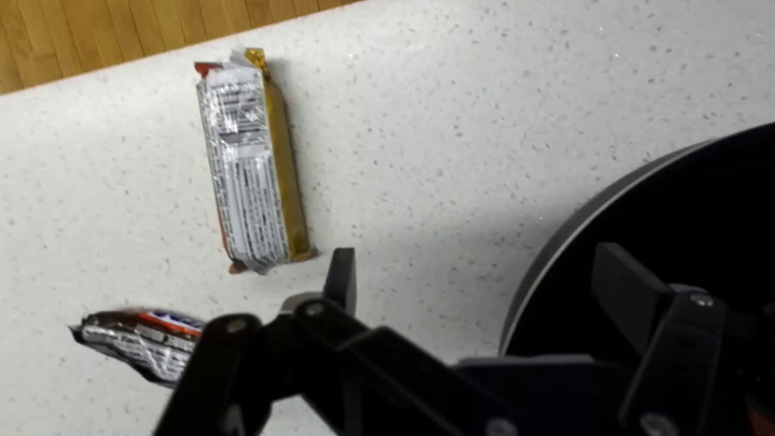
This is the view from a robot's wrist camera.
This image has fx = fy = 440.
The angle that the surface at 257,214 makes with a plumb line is 84 deg.
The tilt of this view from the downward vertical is 12 deg.
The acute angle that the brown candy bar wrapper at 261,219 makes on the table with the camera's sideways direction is 84 deg.
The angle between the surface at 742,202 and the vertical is 85 deg.
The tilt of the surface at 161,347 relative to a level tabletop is 40 deg.
